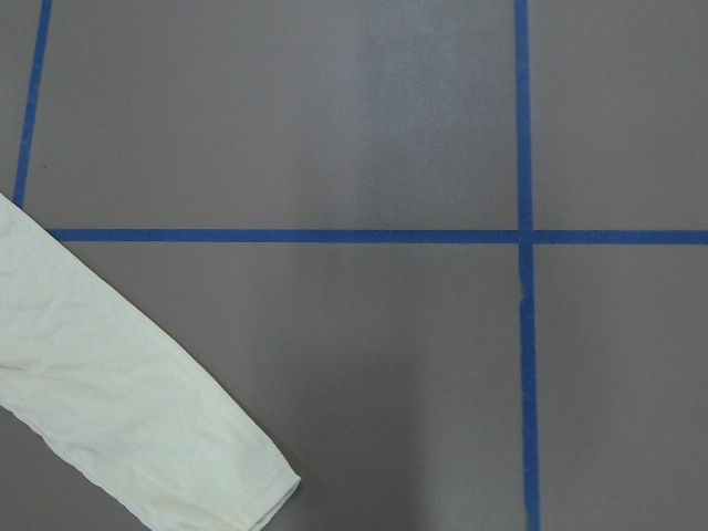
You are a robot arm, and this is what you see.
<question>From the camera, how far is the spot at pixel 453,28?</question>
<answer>about 0.36 meters</answer>
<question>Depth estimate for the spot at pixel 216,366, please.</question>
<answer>about 0.34 meters</answer>
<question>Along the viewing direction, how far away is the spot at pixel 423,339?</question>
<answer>about 0.32 meters</answer>
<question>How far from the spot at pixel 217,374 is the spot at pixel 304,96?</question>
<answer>about 0.20 meters</answer>
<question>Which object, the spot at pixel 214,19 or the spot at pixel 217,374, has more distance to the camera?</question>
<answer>the spot at pixel 214,19</answer>
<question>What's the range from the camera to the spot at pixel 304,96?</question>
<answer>about 0.37 meters</answer>
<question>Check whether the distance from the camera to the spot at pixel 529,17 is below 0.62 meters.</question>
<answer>yes</answer>
